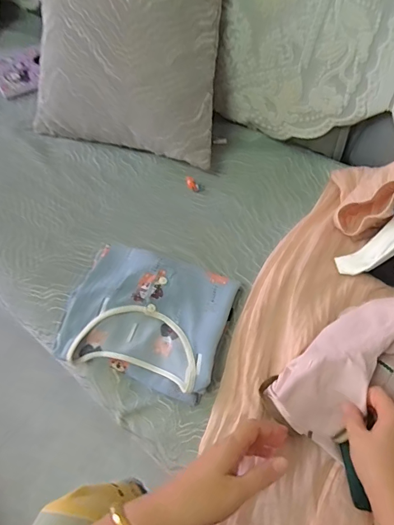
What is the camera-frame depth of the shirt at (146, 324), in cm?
62.2
